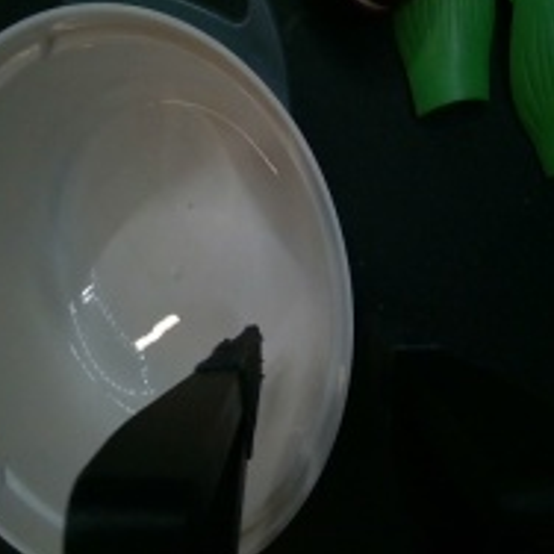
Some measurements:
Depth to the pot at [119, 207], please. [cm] 16.4 cm
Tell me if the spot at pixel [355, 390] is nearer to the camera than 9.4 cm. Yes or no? no
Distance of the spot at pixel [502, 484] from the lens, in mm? 70 mm
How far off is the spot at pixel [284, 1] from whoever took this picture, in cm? 16.0 cm
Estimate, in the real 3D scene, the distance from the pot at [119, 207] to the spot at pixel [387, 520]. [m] 0.139 m
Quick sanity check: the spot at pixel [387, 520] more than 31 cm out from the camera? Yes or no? no
